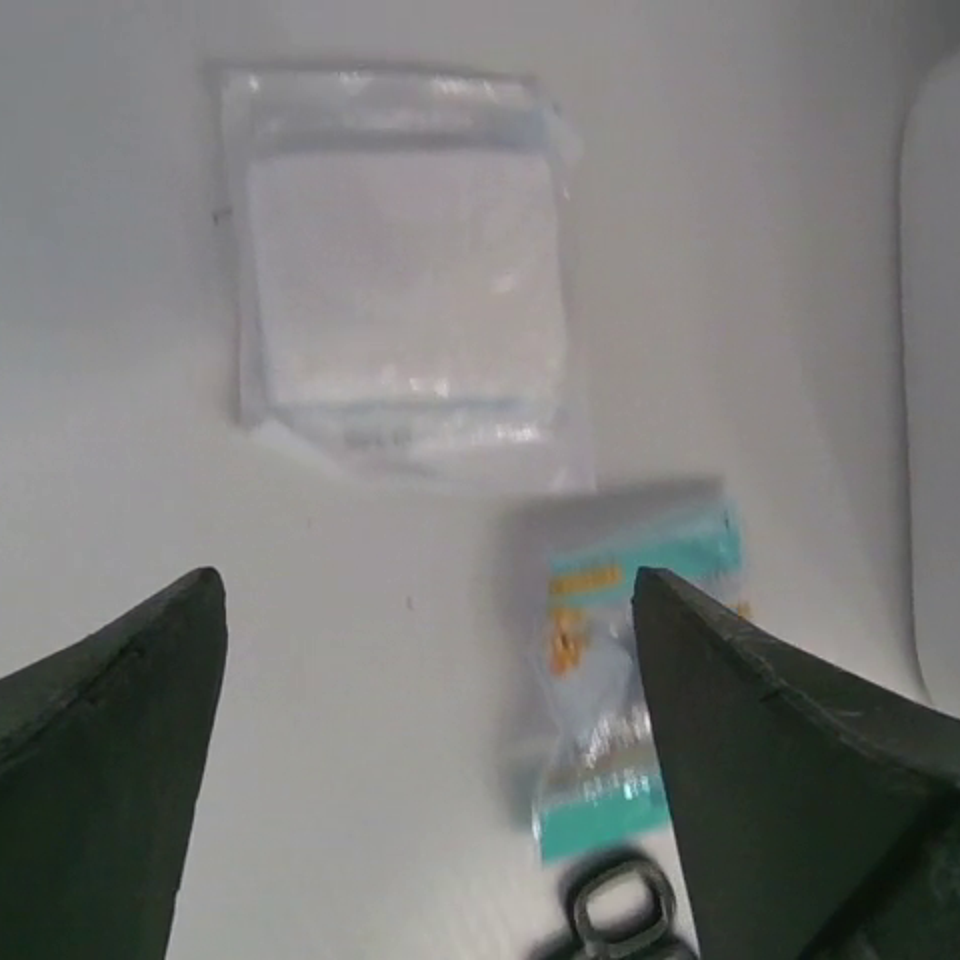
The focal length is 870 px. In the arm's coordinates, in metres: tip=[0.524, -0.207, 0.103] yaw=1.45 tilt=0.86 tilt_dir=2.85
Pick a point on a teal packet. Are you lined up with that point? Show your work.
Teal packet: at (601, 805)
Going straight down, the gripper lands at: (371, 537)
Offset right in the image ≈ 0.064 m
Offset up in the image ≈ -0.077 m
Image right, in the arm's axes = (cos(yaw), sin(yaw)) = (cos(1.45), sin(1.45)) = (0.121, 0.993)
Image up, in the arm's axes = (-sin(yaw), cos(yaw)) = (-0.993, 0.121)
Move = offset right × image right + offset up × image up = 0.064 × (0.121, 0.993) + (-0.077) × (-0.993, 0.121) = (0.084, 0.054) m
Target = tip + move = (0.524, -0.207) + (0.084, 0.054) = (0.608, -0.153) m
Distance to move = √(0.084² + 0.054²) = 0.100 m
Lined up (within 0.02 m)? 0.100 ≥ 0.02, so no
